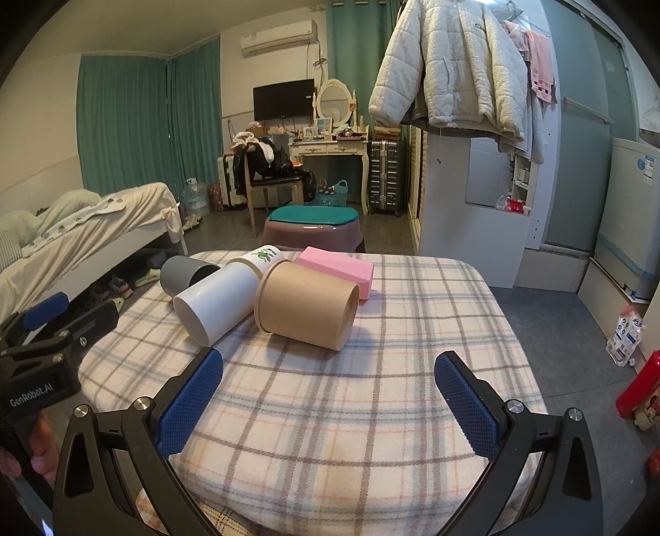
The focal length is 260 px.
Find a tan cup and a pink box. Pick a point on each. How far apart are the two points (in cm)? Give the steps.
Tan cup: at (303, 304), depth ≈ 23.9 cm
Pink box: at (338, 265), depth ≈ 32.8 cm
Difference across the image ≈ 5.4 cm
Depth difference = 32.8 - 23.9 = 8.9 cm
Straight-line distance = √(difference across the image² + depth difference²) = √(5.4² + 8.9²) = 10.4 cm
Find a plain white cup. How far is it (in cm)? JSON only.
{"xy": [209, 308], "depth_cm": 25.3}
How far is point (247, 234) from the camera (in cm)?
204.6
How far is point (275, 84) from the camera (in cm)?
218.8
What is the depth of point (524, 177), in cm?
207.8
